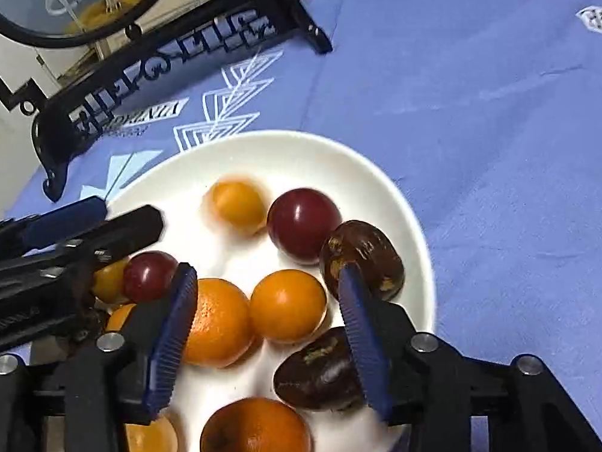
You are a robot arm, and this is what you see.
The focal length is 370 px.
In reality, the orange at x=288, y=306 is 0.036 m wide.
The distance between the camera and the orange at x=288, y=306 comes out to 0.154 m.
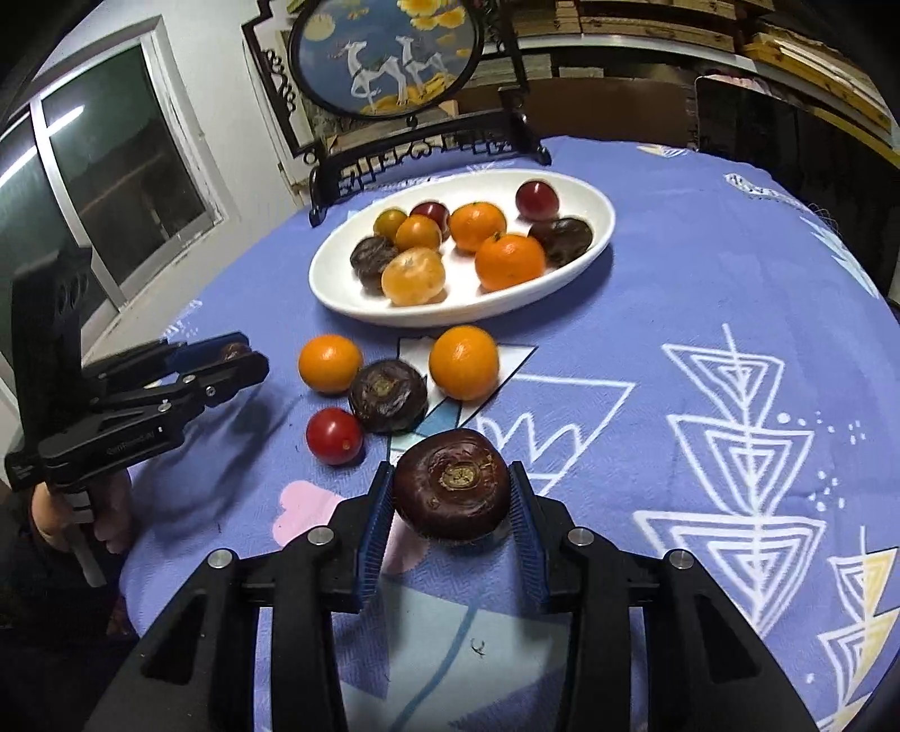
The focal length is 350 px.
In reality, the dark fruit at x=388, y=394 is 0.041 m wide.
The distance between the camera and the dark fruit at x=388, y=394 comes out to 0.171 m.
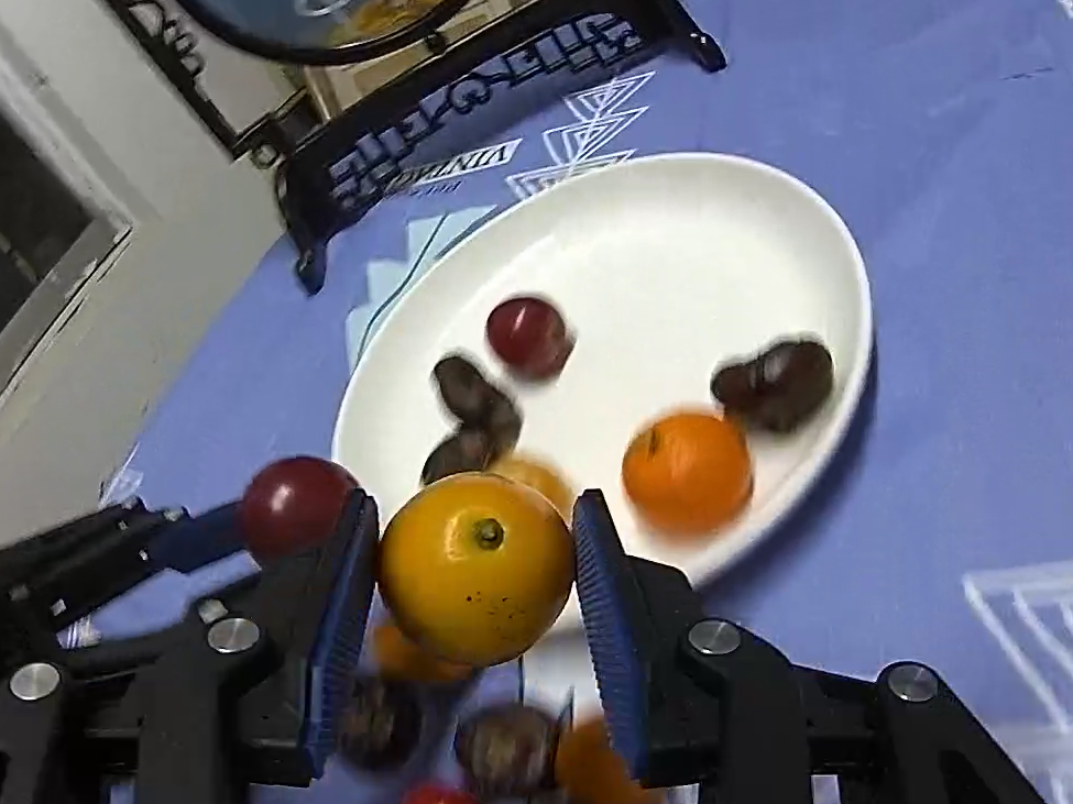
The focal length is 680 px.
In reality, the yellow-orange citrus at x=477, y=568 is 0.035 m wide.
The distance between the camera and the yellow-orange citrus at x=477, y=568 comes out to 0.104 m.
